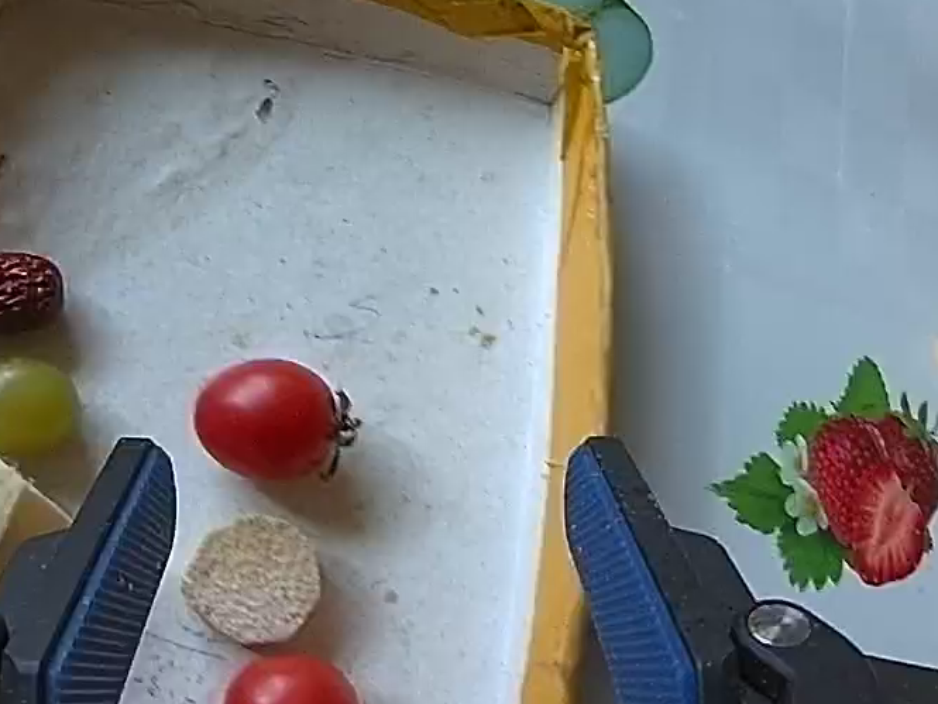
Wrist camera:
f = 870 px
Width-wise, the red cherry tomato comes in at 3.5 centimeters.
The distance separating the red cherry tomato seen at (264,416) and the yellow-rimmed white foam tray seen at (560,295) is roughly 8.5 centimeters.
